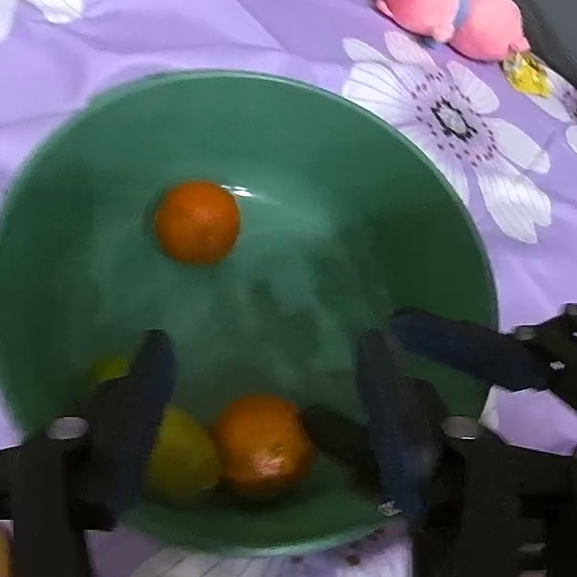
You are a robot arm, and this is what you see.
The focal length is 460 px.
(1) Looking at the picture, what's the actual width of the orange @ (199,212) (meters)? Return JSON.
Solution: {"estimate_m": 0.042}
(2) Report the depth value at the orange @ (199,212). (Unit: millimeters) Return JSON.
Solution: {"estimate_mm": 217}
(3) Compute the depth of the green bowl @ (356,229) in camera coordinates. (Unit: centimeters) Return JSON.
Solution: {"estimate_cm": 25.3}
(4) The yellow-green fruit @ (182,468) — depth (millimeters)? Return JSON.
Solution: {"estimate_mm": 144}
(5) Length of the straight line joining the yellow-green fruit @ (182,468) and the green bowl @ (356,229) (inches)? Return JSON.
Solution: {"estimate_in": 6.2}
